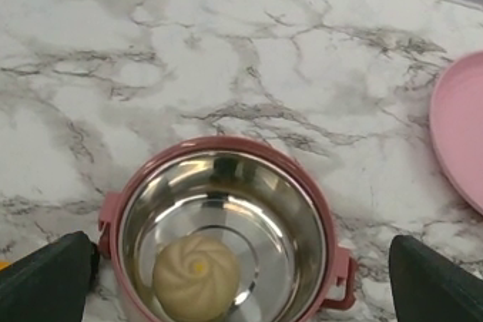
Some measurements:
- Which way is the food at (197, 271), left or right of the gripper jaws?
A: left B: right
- A: left
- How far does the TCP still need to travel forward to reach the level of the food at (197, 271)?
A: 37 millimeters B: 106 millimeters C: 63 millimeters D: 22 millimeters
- B: 106 millimeters
